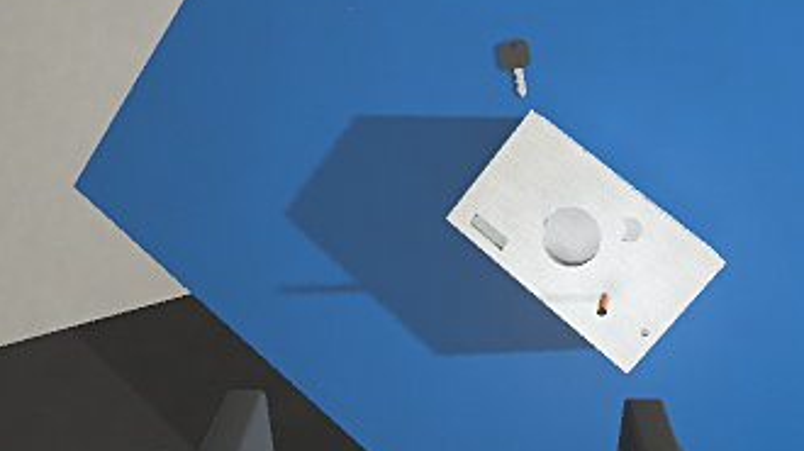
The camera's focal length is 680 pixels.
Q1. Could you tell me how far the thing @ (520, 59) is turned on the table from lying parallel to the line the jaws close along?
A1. 79°

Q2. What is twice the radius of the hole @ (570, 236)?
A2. 43 millimetres

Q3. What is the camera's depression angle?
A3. 70°

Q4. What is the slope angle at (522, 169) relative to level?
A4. 0°

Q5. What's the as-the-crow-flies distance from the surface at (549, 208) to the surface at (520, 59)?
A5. 143 millimetres

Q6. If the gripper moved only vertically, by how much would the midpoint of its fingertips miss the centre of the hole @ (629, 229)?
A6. 28 millimetres

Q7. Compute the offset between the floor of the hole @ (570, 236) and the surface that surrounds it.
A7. 23 millimetres

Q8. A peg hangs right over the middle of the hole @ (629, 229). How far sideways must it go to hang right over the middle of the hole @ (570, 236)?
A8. 41 millimetres

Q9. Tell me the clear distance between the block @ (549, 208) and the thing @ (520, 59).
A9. 25 millimetres

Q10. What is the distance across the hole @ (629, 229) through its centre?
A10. 17 millimetres

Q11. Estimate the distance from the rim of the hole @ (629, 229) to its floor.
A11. 5 millimetres

